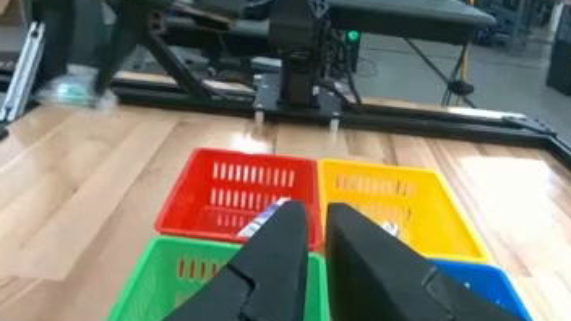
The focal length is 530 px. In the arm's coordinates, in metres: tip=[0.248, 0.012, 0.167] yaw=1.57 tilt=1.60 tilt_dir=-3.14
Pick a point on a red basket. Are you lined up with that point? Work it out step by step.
Red basket: pixel (231, 182)
Where the gripper would land if lowered straight down: below the image
Error right in the image: about -0.039 m
Error up in the image: about 0.350 m
Image right, in the arm's axes = (cos(yaw), sin(yaw)) = (cos(1.57), sin(1.57)) = (0.001, 1.000)
Image up, in the arm's axes = (-sin(yaw), cos(yaw)) = (-1.000, 0.001)
Move = error right * image right + error up * image up = -0.039 * (0.001, 1.000) + 0.350 * (-1.000, 0.001) = (-0.350, -0.039) m
Target = tip + move = (0.248, 0.012) + (-0.350, -0.039) = (-0.102, -0.027) m
Distance to move = sqrt((-0.350)^2 + (-0.039)^2) = 0.352 m
Lined up (within 0.02 m)? 0.352 >= 0.02, so no
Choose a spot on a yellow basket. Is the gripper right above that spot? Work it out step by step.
Yellow basket: pixel (403, 195)
Where the gripper would land if lowered straight down: below the image
Error right in the image: about 0.121 m
Error up in the image: about 0.346 m
Image right, in the arm's axes = (cos(yaw), sin(yaw)) = (cos(1.57), sin(1.57)) = (0.001, 1.000)
Image up, in the arm's axes = (-sin(yaw), cos(yaw)) = (-1.000, 0.001)
Move = error right * image right + error up * image up = 0.121 * (0.001, 1.000) + 0.346 * (-1.000, 0.001) = (-0.346, 0.121) m
Target = tip + move = (0.248, 0.012) + (-0.346, 0.121) = (-0.098, 0.133) m
Distance to move = sqrt((-0.346)^2 + 0.121^2) = 0.367 m
Lined up (within 0.02 m)? 0.367 >= 0.02, so no
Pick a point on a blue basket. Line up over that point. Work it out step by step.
Blue basket: pixel (493, 279)
Where the gripper would land if lowered straight down: below the image
Error right in the image: about 0.140 m
Error up in the image: about 0.188 m
Image right, in the arm's axes = (cos(yaw), sin(yaw)) = (cos(1.57), sin(1.57)) = (0.001, 1.000)
Image up, in the arm's axes = (-sin(yaw), cos(yaw)) = (-1.000, 0.001)
Move = error right * image right + error up * image up = 0.140 * (0.001, 1.000) + 0.188 * (-1.000, 0.001) = (-0.188, 0.140) m
Target = tip + move = (0.248, 0.012) + (-0.188, 0.140) = (0.060, 0.152) m
Distance to move = sqrt((-0.188)^2 + 0.140^2) = 0.234 m
Already lined up (within 0.02 m)? 0.234 >= 0.02, so no
